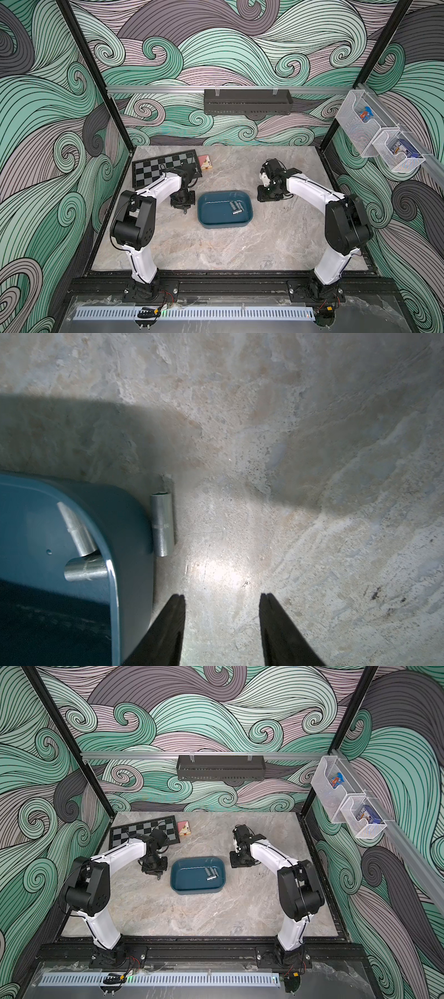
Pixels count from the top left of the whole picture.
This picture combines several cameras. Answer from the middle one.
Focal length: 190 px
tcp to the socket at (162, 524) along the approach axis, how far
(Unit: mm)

I'd say 57 mm.

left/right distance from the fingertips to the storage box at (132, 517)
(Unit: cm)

For the storage box at (132, 517): 6.1 cm to the left.

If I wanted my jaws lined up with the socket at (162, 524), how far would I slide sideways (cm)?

Roughly 4.3 cm to the left for the socket at (162, 524).

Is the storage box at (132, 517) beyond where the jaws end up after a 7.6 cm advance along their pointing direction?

No

